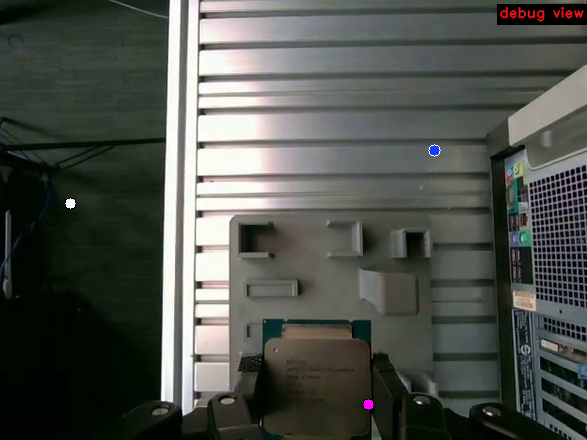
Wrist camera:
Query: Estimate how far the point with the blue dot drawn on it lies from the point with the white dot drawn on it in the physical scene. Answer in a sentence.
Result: My estimate is 127.4 centimeters.
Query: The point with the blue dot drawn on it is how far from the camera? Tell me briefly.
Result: About 42.3 centimeters from the camera.
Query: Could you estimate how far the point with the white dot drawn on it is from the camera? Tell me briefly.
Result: Estimated at 128.8 centimeters.
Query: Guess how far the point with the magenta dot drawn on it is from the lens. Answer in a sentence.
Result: That's 14.6 centimeters.
